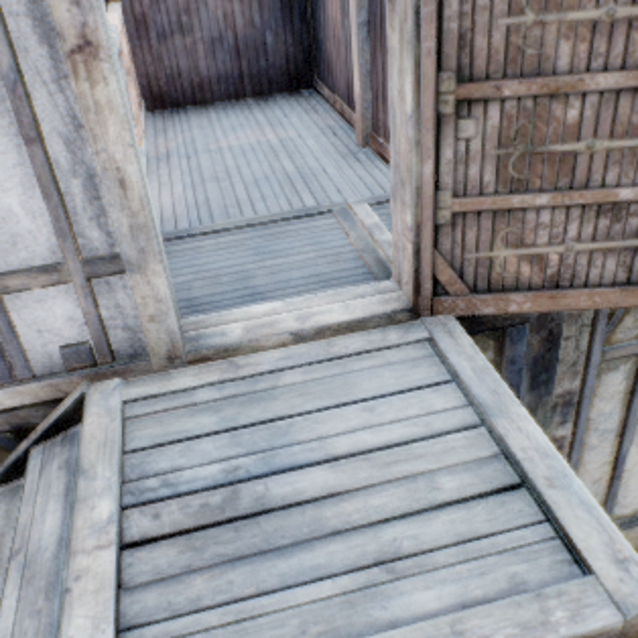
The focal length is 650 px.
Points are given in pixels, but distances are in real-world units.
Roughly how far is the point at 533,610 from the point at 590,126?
2.00 meters

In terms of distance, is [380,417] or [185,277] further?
[185,277]

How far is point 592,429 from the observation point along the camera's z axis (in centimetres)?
438

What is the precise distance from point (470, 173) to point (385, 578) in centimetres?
179

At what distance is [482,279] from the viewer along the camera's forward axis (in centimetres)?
326

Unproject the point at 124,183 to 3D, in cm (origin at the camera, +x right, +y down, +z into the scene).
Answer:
(-81, -56, 275)

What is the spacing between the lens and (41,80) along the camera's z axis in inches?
100

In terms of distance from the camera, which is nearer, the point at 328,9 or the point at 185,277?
the point at 185,277

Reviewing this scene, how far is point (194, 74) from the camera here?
764cm

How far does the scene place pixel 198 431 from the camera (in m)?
2.84

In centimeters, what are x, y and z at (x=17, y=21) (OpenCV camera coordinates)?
(-111, -109, 243)

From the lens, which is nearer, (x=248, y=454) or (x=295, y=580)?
(x=295, y=580)

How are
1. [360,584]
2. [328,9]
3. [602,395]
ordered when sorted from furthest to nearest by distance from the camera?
1. [328,9]
2. [602,395]
3. [360,584]

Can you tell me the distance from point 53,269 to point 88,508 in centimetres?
109

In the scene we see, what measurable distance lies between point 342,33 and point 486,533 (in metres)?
5.39

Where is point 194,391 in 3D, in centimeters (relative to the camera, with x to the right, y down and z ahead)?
(-59, 35, 308)

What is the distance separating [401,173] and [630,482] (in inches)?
125

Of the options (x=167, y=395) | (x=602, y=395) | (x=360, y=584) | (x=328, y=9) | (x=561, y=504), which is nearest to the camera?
(x=360, y=584)

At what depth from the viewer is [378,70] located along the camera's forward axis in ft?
17.9

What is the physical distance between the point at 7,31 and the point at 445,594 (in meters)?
2.51

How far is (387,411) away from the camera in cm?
285

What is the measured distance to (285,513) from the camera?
242 centimetres

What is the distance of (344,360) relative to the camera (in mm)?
3187
